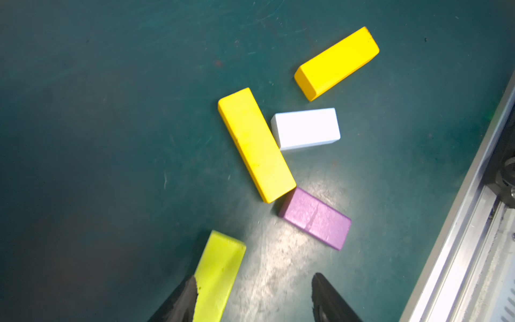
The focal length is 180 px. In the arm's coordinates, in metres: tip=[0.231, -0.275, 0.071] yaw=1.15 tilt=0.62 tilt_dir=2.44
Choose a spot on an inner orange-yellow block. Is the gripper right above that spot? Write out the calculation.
Inner orange-yellow block: pixel (255, 145)
Spot straight below the gripper: (243, 250)
Error right in the image ≈ 0.010 m
Error up in the image ≈ 0.077 m
Image right, in the arm's axes = (cos(yaw), sin(yaw)) = (cos(1.15), sin(1.15)) = (0.408, 0.913)
Image up, in the arm's axes = (-sin(yaw), cos(yaw)) = (-0.913, 0.408)
Move = error right · image right + error up · image up = 0.010 · (0.408, 0.913) + 0.077 · (-0.913, 0.408) = (-0.066, 0.041) m
Goal = tip + move = (0.231, -0.275) + (-0.066, 0.041) = (0.165, -0.234) m
Length of the move = √((-0.066)² + 0.041²) = 0.078 m
Lined up (within 0.02 m)? 0.078 ≥ 0.02, so no
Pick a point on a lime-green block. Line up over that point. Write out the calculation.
Lime-green block: pixel (220, 275)
Spot straight below the gripper: (243, 250)
Error right in the image ≈ -0.017 m
Error up in the image ≈ -0.015 m
Image right, in the arm's axes = (cos(yaw), sin(yaw)) = (cos(1.15), sin(1.15)) = (0.408, 0.913)
Image up, in the arm's axes = (-sin(yaw), cos(yaw)) = (-0.913, 0.408)
Move = error right · image right + error up · image up = -0.017 · (0.408, 0.913) + (-0.015) · (-0.913, 0.408) = (0.007, -0.022) m
Goal = tip + move = (0.231, -0.275) + (0.007, -0.022) = (0.238, -0.297) m
Length of the move = √(0.007² + (-0.022)²) = 0.023 m
Already lined up (within 0.02 m)? 0.023 ≥ 0.02, so no
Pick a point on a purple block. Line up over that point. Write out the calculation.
Purple block: pixel (316, 218)
Spot straight below the gripper: (243, 250)
Error right in the image ≈ 0.062 m
Error up in the image ≈ 0.020 m
Image right, in the arm's axes = (cos(yaw), sin(yaw)) = (cos(1.15), sin(1.15)) = (0.408, 0.913)
Image up, in the arm's axes = (-sin(yaw), cos(yaw)) = (-0.913, 0.408)
Move = error right · image right + error up · image up = 0.062 · (0.408, 0.913) + 0.020 · (-0.913, 0.408) = (0.007, 0.065) m
Goal = tip + move = (0.231, -0.275) + (0.007, 0.065) = (0.238, -0.210) m
Length of the move = √(0.007² + 0.065²) = 0.065 m
Already lined up (within 0.02 m)? 0.065 ≥ 0.02, so no
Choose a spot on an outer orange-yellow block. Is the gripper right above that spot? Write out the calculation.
Outer orange-yellow block: pixel (337, 62)
Spot straight below the gripper: (243, 250)
Error right in the image ≈ 0.089 m
Error up in the image ≈ 0.155 m
Image right, in the arm's axes = (cos(yaw), sin(yaw)) = (cos(1.15), sin(1.15)) = (0.408, 0.913)
Image up, in the arm's axes = (-sin(yaw), cos(yaw)) = (-0.913, 0.408)
Move = error right · image right + error up · image up = 0.089 · (0.408, 0.913) + 0.155 · (-0.913, 0.408) = (-0.105, 0.144) m
Goal = tip + move = (0.231, -0.275) + (-0.105, 0.144) = (0.126, -0.131) m
Length of the move = √((-0.105)² + 0.144²) = 0.178 m
Lined up (within 0.02 m)? 0.178 ≥ 0.02, so no
